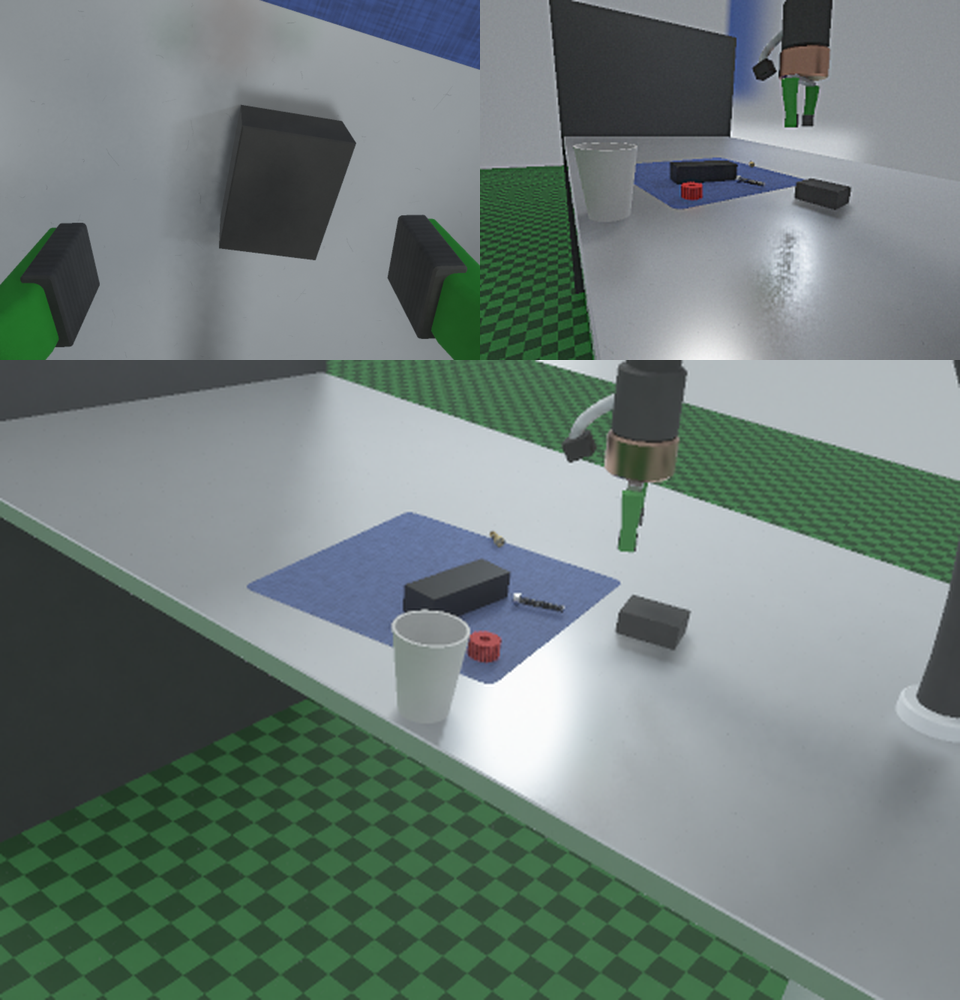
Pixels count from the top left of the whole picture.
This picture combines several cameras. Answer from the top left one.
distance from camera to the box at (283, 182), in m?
0.204 m
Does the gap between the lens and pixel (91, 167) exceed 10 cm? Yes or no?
yes
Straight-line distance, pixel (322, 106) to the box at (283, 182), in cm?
4.8 cm
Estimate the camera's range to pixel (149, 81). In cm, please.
20.8 cm
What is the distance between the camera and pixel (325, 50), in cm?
20.1 cm
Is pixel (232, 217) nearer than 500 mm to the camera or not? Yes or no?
yes
